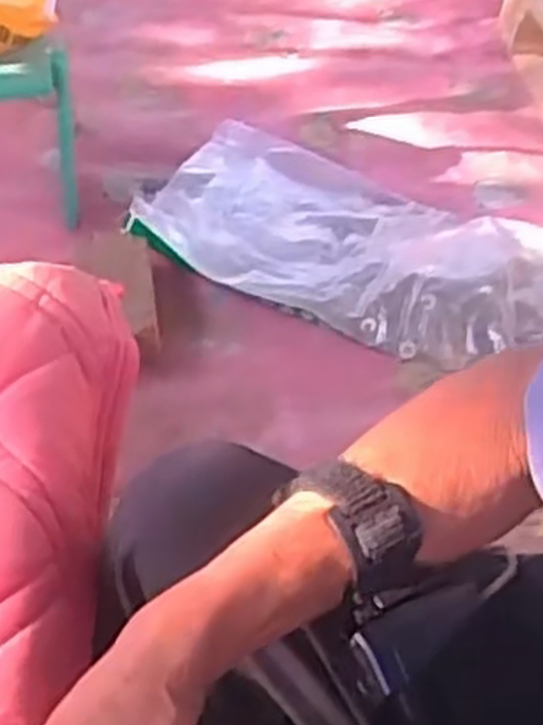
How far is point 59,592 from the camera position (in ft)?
1.619

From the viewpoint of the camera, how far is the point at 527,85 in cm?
231.3

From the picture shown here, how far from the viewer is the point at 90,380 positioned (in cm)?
60.9

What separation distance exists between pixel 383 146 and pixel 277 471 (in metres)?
1.600

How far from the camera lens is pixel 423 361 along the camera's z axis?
1461mm

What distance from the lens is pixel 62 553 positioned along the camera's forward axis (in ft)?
1.695

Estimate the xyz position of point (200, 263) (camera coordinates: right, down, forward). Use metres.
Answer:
(-0.114, -0.152, 1.545)

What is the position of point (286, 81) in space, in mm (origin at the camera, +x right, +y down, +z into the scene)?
(29, -622, 2262)

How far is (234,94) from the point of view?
2.142m

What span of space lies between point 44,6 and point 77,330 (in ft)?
3.487

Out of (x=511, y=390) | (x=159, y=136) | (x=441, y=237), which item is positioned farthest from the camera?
(x=159, y=136)

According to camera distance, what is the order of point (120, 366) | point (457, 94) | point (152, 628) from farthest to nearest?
point (457, 94), point (120, 366), point (152, 628)

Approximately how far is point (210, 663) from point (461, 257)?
131.5 centimetres

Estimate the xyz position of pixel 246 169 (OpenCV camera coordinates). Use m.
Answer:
(-0.049, -0.344, 1.807)

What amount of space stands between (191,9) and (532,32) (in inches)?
32.34

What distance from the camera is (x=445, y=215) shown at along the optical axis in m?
1.840

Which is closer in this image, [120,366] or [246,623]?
[246,623]

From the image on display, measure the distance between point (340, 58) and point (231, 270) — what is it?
3.396 ft

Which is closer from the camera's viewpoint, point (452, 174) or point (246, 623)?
point (246, 623)

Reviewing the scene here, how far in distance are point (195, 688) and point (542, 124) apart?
1999 millimetres

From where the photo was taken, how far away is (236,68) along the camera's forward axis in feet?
7.428

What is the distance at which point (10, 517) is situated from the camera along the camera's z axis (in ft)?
1.642

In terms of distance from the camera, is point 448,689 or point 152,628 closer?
point 152,628
